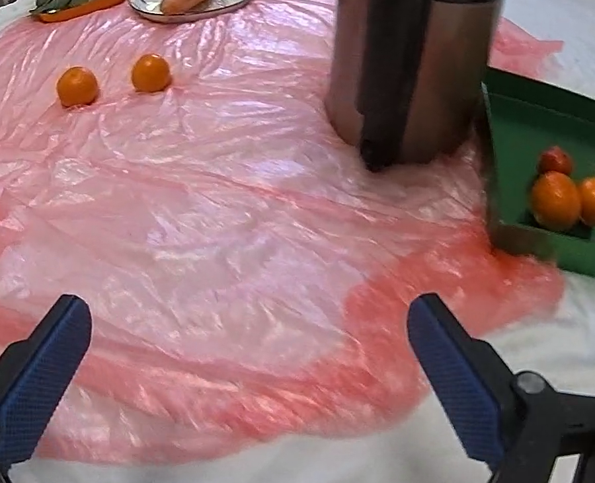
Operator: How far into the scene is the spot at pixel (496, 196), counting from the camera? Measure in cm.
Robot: ~26.1 cm
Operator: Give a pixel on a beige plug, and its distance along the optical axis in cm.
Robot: I don't see the beige plug anywhere in the frame.
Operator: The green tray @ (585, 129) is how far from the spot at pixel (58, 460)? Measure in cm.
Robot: ~52.9 cm
